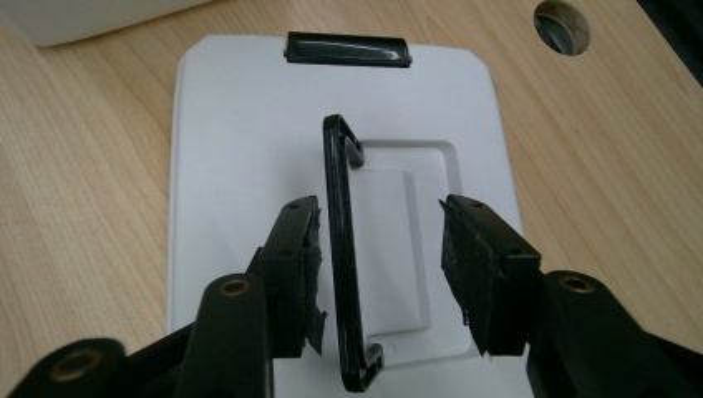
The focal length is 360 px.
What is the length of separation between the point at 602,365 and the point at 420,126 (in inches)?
6.21

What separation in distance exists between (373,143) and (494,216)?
109mm

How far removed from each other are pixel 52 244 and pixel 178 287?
0.073 m

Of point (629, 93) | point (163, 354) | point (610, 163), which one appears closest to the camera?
point (163, 354)

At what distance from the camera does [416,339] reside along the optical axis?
0.170 metres

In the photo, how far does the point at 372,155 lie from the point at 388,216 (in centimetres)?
3.3

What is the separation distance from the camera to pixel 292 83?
7.38 inches

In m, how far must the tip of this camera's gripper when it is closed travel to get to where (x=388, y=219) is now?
0.070

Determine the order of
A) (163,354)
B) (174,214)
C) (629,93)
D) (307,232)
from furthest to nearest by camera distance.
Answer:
(629,93)
(174,214)
(307,232)
(163,354)

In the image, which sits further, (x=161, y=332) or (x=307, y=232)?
(x=161, y=332)

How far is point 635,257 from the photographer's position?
0.234m

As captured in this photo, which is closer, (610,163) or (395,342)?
(395,342)

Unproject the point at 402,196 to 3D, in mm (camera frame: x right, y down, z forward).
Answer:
(26, -1, 187)

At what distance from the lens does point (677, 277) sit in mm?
236

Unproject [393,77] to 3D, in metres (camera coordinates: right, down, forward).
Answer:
(0.024, -0.067, 0.200)

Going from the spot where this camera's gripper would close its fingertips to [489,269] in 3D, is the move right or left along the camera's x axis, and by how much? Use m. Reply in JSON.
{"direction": "right", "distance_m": 0.020}

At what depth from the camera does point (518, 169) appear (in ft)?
0.763

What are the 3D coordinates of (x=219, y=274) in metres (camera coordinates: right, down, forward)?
(-0.057, 0.033, 0.158)

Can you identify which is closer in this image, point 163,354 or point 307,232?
point 163,354

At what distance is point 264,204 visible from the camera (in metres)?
0.169

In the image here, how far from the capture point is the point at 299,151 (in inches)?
7.05

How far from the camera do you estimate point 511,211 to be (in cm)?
19.5

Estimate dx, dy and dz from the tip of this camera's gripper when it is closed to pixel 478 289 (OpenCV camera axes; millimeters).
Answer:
(19, 14, -33)

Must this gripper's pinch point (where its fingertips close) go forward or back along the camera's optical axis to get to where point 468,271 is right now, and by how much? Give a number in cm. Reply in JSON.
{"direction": "back", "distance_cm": 2.7}

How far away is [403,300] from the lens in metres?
0.172

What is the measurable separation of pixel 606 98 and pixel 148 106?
1.007ft

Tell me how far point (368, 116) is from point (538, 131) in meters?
0.129
